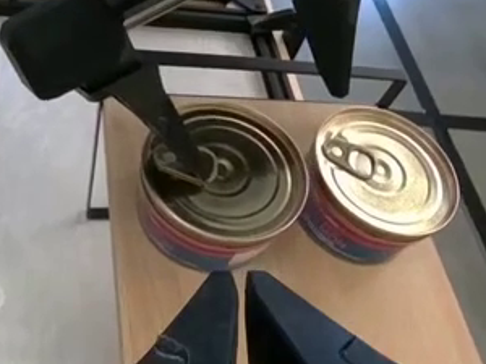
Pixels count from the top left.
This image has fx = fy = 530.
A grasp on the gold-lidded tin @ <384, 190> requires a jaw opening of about 9.0 cm.
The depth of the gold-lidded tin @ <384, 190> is 28.0 cm.
